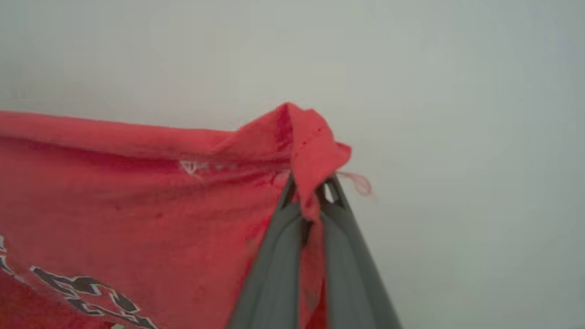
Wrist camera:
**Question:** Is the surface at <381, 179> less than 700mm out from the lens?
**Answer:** Yes.

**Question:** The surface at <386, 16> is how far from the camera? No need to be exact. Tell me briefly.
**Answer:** It's 204mm away.

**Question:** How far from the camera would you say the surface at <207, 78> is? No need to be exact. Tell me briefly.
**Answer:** It's about 257mm away.

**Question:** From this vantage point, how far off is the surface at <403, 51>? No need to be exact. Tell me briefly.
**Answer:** 214mm or so.

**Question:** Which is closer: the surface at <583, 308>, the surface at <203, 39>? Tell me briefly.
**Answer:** The surface at <203, 39> is closer.

